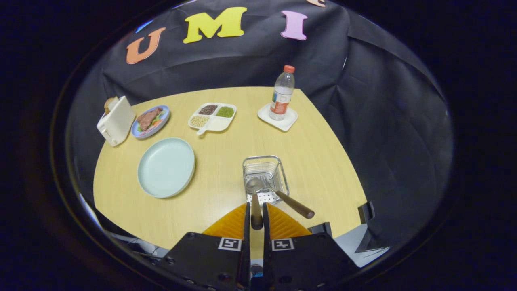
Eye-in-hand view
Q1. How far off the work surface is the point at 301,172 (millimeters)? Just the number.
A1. 0

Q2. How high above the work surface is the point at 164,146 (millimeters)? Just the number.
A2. 17

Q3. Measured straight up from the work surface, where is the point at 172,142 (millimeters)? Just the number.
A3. 23

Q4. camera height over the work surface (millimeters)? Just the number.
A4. 323

